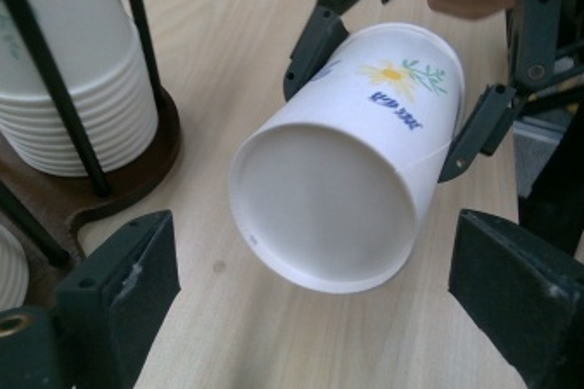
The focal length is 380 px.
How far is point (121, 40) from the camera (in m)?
0.154
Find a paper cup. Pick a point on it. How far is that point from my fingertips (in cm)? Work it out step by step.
Where the fingertips would meet: pixel (310, 232), depth ≈ 11.4 cm
Paper cup: pixel (336, 172), depth ≈ 9.4 cm
Forward = object depth - fingertip depth = 9.4 - 11.4 = -2.0 cm
Right of the fingertips ≈ 0.5 cm
Down from the fingertips ≈ -1.6 cm
Straight-line distance = √(forward² + right² + down²) = √((-2.0)² + 0.5² + (-1.6)²) = 2.6 cm
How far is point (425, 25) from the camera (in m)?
0.311
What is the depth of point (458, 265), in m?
0.093
